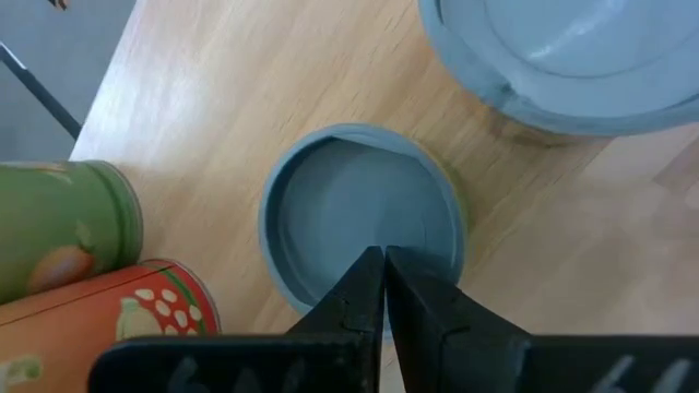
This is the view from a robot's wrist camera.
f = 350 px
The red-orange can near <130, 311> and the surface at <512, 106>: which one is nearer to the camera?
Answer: surface at <512, 106>
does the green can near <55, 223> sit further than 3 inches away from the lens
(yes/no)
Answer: Yes
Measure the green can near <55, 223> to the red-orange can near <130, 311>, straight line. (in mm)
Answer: 50
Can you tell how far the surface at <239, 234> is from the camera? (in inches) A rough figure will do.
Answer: 6
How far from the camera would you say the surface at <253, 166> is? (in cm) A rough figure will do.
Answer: 15
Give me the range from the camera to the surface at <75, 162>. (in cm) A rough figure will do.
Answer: 18
